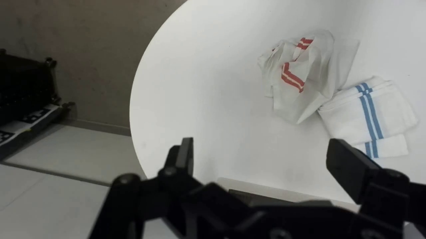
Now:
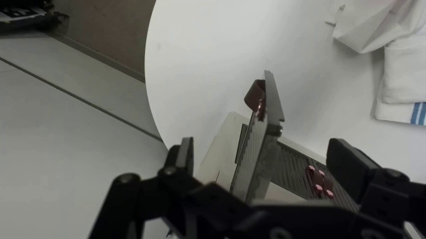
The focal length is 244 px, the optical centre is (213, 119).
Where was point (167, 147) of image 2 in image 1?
hidden
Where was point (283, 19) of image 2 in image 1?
[231, 102]
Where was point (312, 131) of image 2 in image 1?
[290, 178]
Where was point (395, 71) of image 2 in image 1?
[334, 125]
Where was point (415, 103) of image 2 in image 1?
[365, 143]
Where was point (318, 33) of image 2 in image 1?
[264, 105]
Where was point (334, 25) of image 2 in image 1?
[272, 98]
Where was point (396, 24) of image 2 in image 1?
[319, 93]
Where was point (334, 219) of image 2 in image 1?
on the gripper
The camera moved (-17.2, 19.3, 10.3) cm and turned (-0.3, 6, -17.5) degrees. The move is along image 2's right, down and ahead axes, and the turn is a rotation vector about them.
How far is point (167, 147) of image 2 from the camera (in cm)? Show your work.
Match in image 1: hidden, so can't triangulate
Depth by eye ≈ 77.4 cm
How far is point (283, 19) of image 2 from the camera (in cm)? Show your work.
Match in image 1: (231, 102)
Lens distortion: small
Without the rotation = (231, 102) rotated by (0.3, -6, 17.5) degrees = (210, 103)
Shift in y = 103 − 19 = 84 px
Pixels from centre = 103 − 119 = -16 px
Depth = (focal length × move down − pixels from centre × move ahead) ÷ shift = (244 × 19.3 − (-16) × 10.3) ÷ 84 = (4709.2 − (-164.8)) ÷ 84 = 4874 ÷ 84 = 58.0 cm
